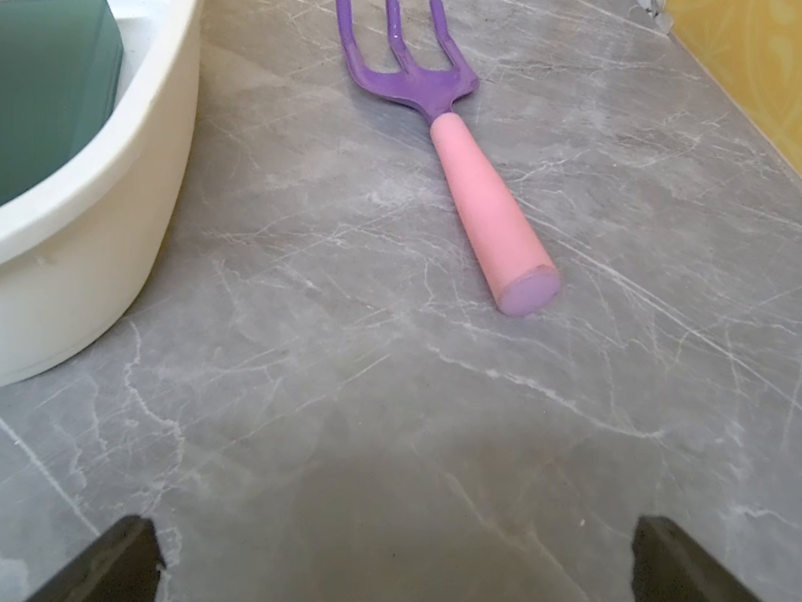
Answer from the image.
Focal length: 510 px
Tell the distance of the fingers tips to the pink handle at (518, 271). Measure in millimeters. 117 millimeters
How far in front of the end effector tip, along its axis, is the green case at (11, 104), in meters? 0.156 meters
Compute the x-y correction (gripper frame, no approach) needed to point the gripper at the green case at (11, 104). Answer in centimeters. Left 16.0 centimeters; up 4.4 centimeters
